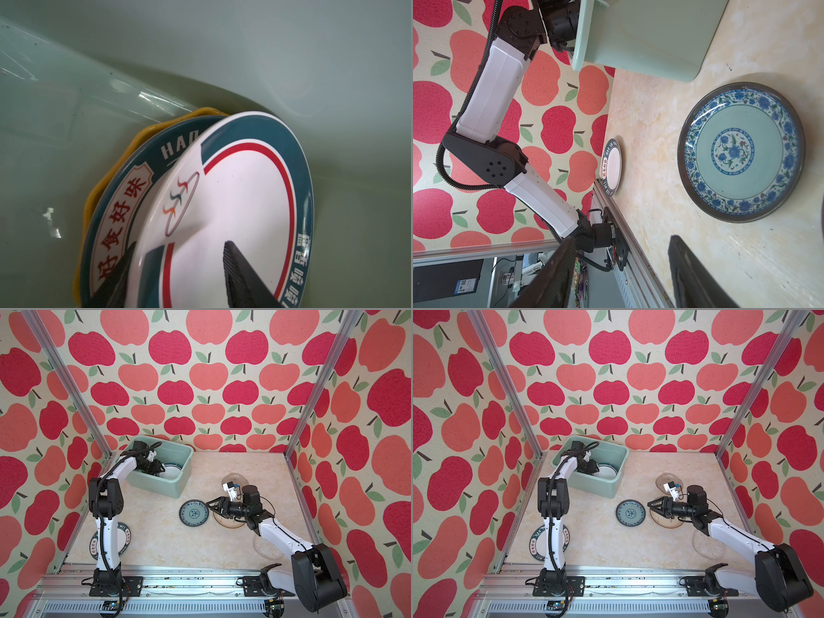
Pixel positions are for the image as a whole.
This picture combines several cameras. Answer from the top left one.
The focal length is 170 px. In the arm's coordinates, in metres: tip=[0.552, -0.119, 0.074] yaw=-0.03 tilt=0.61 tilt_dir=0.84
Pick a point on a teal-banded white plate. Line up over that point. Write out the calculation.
Teal-banded white plate: at (239, 192)
Spot straight below the gripper: (177, 244)
Gap right in the picture ≈ 0.054 m
Gap up in the picture ≈ 0.022 m
Picture right, in the arm's axes = (cos(yaw), sin(yaw)) = (cos(-0.03), sin(-0.03)) = (1.000, -0.030)
Picture up, in the arm's axes = (-sin(yaw), cos(yaw)) = (0.030, 1.000)
Move = gap right × picture right + gap up × picture up = 0.054 × (1.000, -0.030) + 0.022 × (0.030, 1.000) = (0.055, 0.020) m
Goal = tip + move = (0.552, -0.119) + (0.055, 0.020) = (0.607, -0.099) m
Length of the move = √(0.055² + 0.020²) = 0.059 m
Already lined up (within 0.02 m)? 0.059 ≥ 0.02, so no
